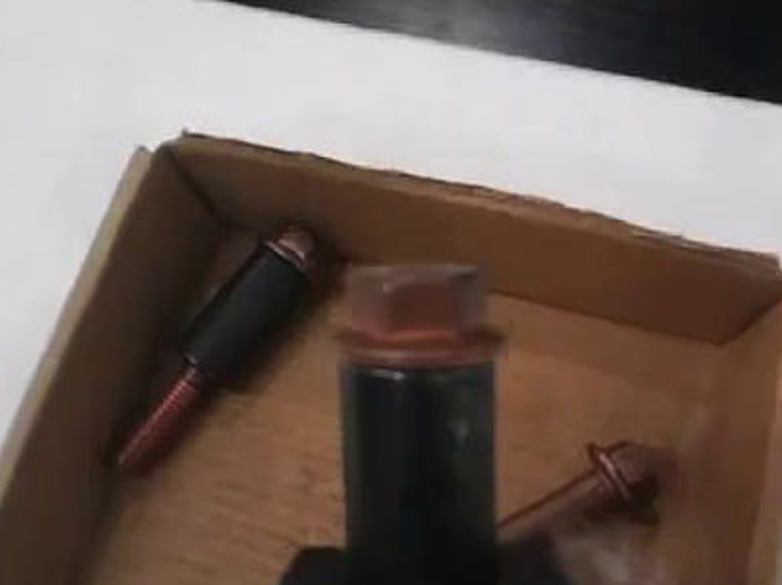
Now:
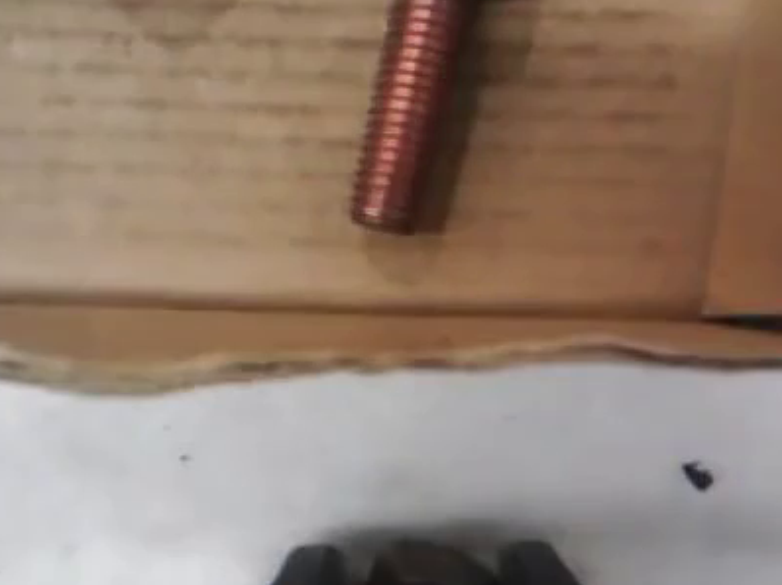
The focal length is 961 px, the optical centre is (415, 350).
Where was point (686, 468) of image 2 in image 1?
out of view
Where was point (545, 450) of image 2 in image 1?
out of view
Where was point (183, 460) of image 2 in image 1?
out of view
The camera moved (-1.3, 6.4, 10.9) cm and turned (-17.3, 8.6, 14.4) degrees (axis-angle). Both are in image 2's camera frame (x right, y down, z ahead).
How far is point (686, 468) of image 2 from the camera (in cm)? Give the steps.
In image 1: out of view, so can't triangulate
Depth by eye ~ 13.0 cm
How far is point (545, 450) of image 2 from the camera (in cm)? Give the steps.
In image 1: out of view, so can't triangulate
Depth by eye ~ 12.9 cm
